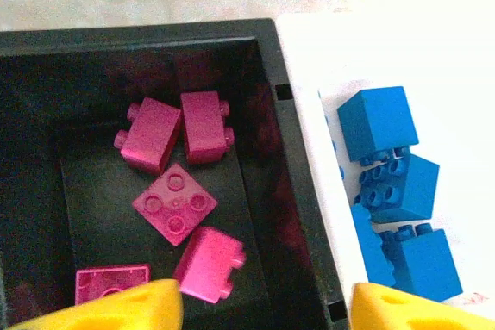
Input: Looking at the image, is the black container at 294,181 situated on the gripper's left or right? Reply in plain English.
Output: In the photo, the black container at 294,181 is found to the right of the gripper.
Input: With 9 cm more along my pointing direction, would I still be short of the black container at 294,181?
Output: no
